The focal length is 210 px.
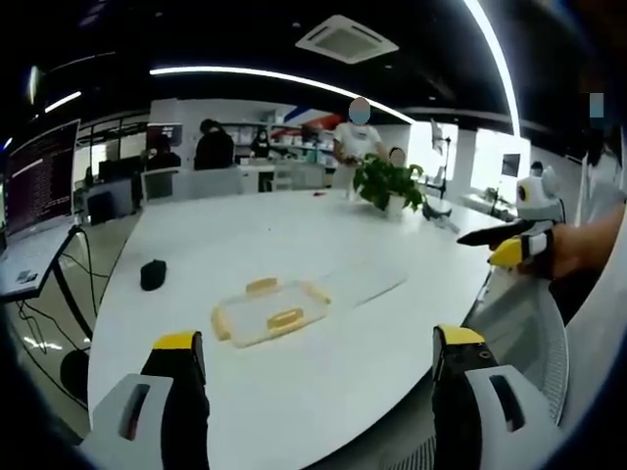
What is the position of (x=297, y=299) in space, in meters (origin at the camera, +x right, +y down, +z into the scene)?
(-0.039, 0.116, 0.368)

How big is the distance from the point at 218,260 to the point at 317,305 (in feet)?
0.887

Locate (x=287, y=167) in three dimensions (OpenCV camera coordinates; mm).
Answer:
(-453, -993, 2907)

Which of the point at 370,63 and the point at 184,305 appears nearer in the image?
the point at 184,305

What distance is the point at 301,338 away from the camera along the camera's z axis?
0.933 feet

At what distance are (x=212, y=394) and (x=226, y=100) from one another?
561.8 cm

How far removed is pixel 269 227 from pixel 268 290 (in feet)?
1.166

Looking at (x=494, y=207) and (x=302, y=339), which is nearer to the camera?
(x=302, y=339)

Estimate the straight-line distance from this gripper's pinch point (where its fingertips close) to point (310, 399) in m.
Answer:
0.158

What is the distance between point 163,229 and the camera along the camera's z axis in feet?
1.931

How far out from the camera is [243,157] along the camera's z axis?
4661 mm

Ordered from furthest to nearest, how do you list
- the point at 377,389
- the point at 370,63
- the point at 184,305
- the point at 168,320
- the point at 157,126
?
the point at 370,63
the point at 157,126
the point at 184,305
the point at 168,320
the point at 377,389

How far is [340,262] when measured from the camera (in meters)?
0.512

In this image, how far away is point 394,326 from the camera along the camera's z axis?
0.315 m

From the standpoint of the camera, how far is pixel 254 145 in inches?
157.49

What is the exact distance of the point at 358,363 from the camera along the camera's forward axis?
0.804ft

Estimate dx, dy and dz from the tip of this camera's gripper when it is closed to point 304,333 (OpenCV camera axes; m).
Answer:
(-0.019, 0.099, 0.170)

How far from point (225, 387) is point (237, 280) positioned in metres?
0.239

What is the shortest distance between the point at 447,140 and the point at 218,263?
2.462 meters

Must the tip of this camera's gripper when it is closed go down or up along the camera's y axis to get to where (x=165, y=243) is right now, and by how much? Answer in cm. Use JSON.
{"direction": "up", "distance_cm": 2.8}

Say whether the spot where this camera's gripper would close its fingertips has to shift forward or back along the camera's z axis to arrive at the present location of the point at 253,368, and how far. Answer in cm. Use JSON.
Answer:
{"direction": "forward", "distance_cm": 9.8}

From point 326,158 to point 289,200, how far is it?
13.413ft

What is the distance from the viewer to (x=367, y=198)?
3.243 feet

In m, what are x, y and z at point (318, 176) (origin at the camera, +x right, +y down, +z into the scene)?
(0.005, -0.874, 2.991)

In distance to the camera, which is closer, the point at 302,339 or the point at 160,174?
the point at 302,339

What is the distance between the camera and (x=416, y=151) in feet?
16.434

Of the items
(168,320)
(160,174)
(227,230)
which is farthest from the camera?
(160,174)
